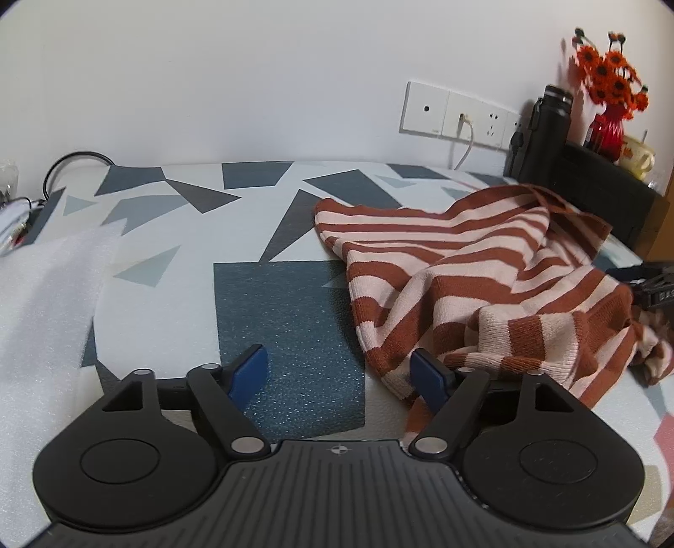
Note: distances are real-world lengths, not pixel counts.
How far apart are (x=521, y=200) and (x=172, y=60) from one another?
50.6cm

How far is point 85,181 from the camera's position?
332mm

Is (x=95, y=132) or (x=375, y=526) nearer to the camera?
(x=375, y=526)

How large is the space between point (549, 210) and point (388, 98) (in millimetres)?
318

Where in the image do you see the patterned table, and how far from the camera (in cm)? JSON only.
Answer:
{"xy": [177, 228], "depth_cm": 26.6}

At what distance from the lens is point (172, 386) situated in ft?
0.282

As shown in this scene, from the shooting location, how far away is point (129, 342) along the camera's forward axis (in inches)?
6.10

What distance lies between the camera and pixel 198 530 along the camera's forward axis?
0.113ft

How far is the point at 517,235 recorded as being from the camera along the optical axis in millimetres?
244

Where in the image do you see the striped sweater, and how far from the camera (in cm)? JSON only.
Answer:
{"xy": [472, 278], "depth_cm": 19.0}

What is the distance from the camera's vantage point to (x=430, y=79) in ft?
1.499

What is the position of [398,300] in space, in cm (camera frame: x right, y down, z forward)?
(3.6, 1.4, 19.0)

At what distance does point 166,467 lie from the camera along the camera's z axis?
4.8 cm

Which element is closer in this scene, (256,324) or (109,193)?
(256,324)

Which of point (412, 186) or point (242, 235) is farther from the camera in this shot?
point (412, 186)

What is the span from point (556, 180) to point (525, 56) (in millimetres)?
310

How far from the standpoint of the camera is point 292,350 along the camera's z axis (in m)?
0.176

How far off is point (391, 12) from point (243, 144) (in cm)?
32.9

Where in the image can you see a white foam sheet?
(38,304)

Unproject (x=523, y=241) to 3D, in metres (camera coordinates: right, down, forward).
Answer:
(0.162, -0.032, 0.241)

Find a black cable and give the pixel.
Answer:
[57,164]
